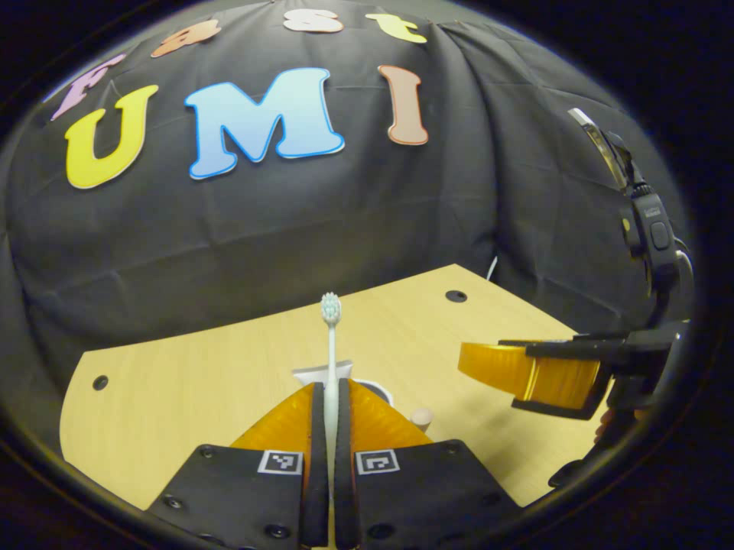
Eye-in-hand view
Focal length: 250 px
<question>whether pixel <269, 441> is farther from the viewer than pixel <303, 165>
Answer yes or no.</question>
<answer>No</answer>
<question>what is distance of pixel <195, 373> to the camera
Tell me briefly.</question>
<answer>It's 33.1cm away.</answer>
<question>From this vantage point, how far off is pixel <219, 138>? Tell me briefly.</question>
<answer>42.3cm from the camera.</answer>
